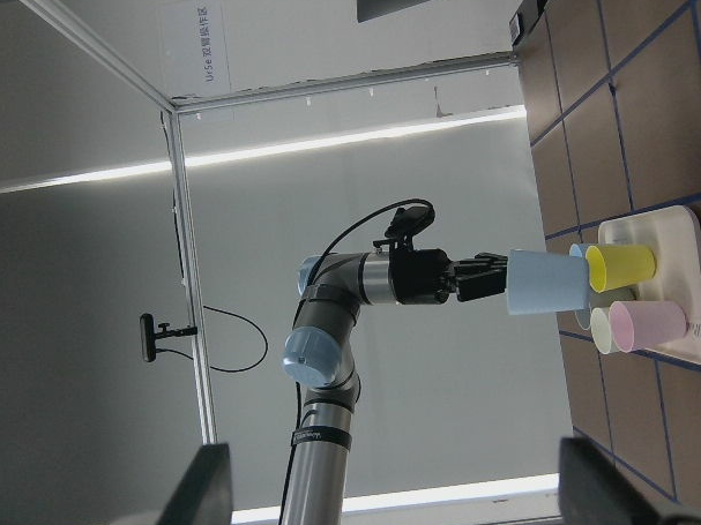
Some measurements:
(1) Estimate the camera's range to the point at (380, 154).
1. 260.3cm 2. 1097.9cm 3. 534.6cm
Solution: 1.
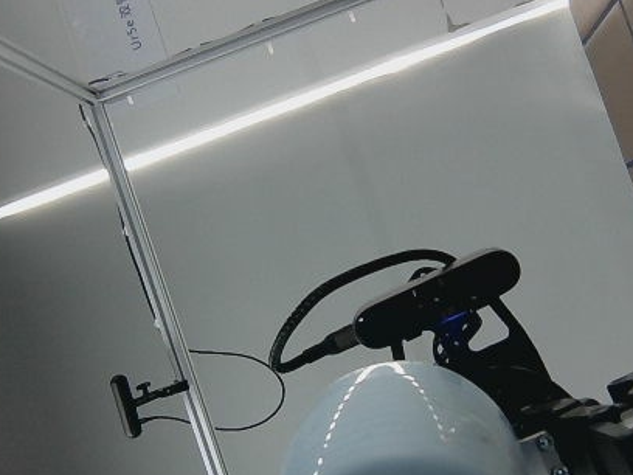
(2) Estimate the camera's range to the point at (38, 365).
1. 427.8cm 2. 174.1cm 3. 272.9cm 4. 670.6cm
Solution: 3.
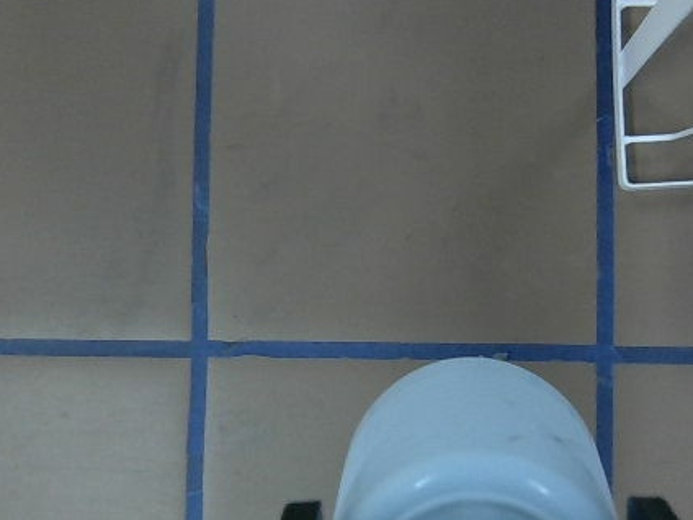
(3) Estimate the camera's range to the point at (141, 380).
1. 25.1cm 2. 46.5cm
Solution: 2.
